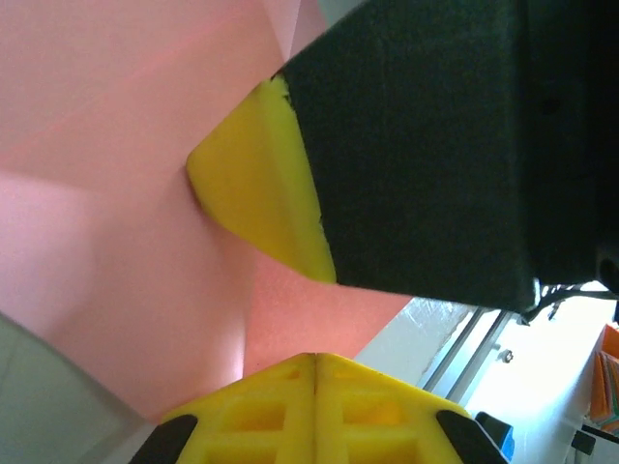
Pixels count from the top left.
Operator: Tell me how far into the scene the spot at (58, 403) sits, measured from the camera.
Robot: 7.7 cm
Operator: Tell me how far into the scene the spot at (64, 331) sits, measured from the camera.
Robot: 7.5 cm
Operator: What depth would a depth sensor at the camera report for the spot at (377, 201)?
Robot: 5.7 cm
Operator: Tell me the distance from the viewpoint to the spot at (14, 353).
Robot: 7.0 cm
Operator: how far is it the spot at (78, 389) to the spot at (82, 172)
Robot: 4.5 cm
